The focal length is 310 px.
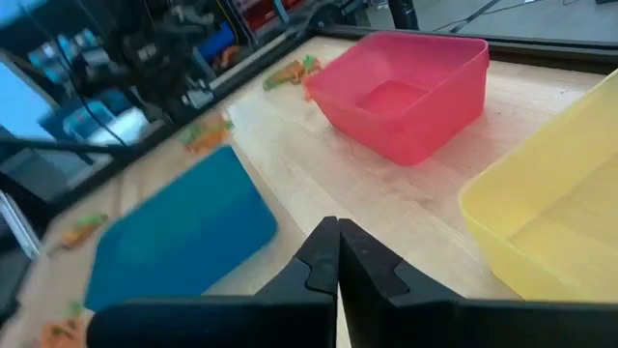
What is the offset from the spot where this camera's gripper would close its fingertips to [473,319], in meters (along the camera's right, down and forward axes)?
(0.008, -0.002, -0.074)

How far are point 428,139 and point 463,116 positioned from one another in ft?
0.15

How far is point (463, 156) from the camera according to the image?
28.6 centimetres

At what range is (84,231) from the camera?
53.9 centimetres

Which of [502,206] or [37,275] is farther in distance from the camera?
[37,275]

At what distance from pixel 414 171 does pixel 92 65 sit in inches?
28.06

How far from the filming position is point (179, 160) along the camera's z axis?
1.914 feet

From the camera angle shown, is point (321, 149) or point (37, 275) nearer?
point (321, 149)

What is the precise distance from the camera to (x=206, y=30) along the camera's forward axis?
0.54 m

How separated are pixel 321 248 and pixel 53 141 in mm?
750

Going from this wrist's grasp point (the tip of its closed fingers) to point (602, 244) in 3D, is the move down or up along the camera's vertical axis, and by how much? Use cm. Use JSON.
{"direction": "down", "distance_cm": 2.3}

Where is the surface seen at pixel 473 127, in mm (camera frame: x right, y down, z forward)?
(159, -47, 304)

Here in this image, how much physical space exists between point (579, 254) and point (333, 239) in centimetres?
19.1

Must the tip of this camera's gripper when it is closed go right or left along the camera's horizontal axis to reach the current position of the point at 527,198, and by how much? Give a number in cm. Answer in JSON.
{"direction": "right", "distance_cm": 13.6}

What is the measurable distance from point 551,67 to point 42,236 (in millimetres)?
891

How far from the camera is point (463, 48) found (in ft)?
1.01

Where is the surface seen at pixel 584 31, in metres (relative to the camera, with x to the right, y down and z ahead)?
(1.460, -0.766, 1.655)

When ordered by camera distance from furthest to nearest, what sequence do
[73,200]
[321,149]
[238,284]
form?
[73,200], [321,149], [238,284]

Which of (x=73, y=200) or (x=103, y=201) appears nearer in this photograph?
(x=103, y=201)

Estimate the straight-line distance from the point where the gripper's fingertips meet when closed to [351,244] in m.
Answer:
0.03

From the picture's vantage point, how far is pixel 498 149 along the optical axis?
0.27 metres

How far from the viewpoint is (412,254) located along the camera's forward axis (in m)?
0.24

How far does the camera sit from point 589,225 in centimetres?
19.8

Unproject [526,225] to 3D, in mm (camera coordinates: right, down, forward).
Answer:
(150, 35, 216)

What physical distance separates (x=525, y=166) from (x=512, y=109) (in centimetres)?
12.8

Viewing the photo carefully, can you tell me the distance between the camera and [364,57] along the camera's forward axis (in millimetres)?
413

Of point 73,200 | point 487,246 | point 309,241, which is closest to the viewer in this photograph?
point 309,241
